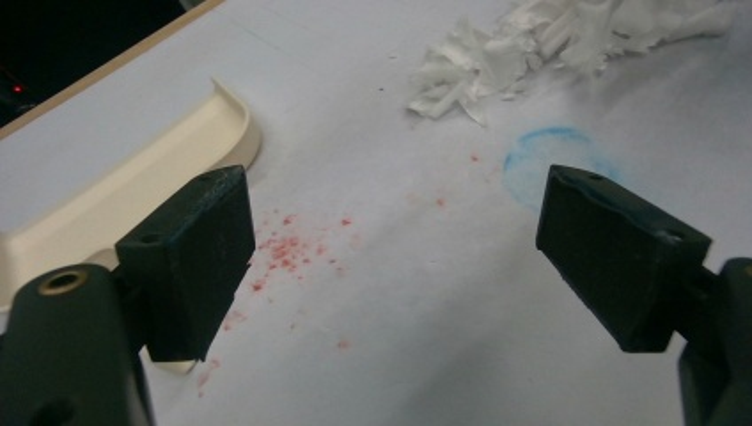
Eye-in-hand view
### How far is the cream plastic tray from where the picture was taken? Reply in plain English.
About 25.4 centimetres from the camera.

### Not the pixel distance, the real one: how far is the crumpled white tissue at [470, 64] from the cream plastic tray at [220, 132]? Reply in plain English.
Roughly 16.4 centimetres.

